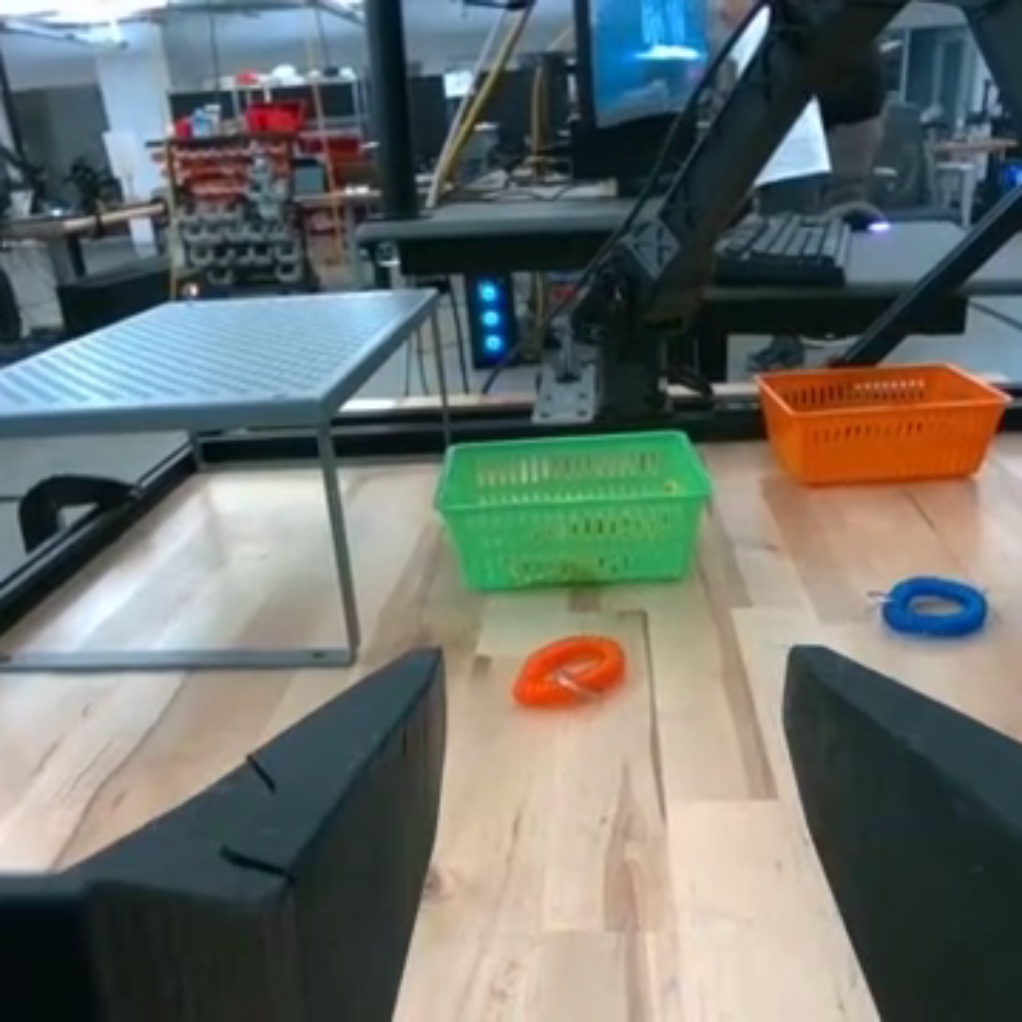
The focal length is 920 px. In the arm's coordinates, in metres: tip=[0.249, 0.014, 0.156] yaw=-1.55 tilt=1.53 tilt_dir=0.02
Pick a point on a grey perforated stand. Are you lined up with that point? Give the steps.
Grey perforated stand: pixel (254, 364)
Going straight down, the gripper lands: below the picture
Gap right in the picture ≈ -0.162 m
Gap up in the picture ≈ 0.378 m
Picture right, in the arm's axes = (cos(yaw), sin(yaw)) = (cos(-1.55), sin(-1.55)) = (0.021, -1.000)
Picture up, in the arm's axes = (-sin(yaw), cos(yaw)) = (1.000, 0.021)
Move = gap right × picture right + gap up × picture up = -0.162 × (0.021, -1.000) + 0.378 × (1.000, 0.021) = (0.375, 0.170) m
Goal = tip + move = (0.249, 0.014) + (0.375, 0.170) = (0.624, 0.184) m
Length of the move = √(0.375² + 0.170²) = 0.412 m
Lined up (within 0.02 m)? 0.412 ≥ 0.02, so no
